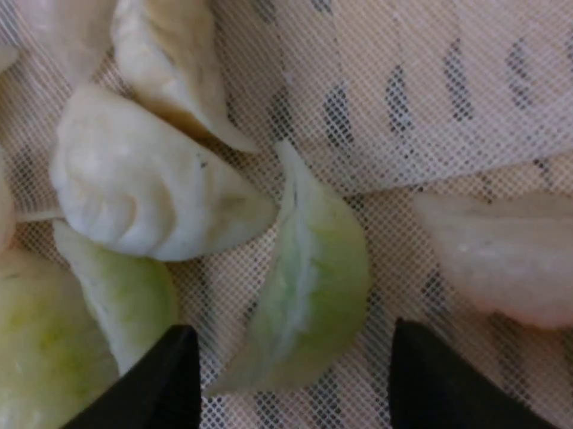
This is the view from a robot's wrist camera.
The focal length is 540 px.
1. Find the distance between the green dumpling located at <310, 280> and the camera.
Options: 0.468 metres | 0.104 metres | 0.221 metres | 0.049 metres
0.104 metres
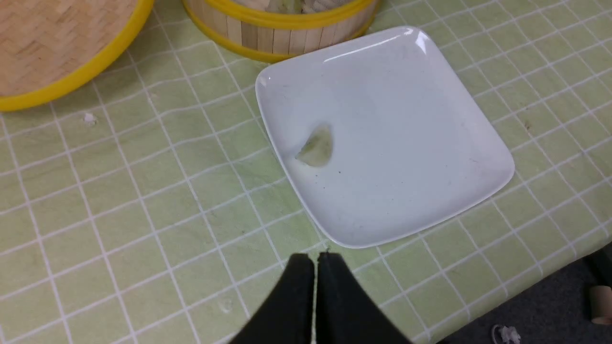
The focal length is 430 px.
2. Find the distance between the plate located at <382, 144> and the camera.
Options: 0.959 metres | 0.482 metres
0.482 metres
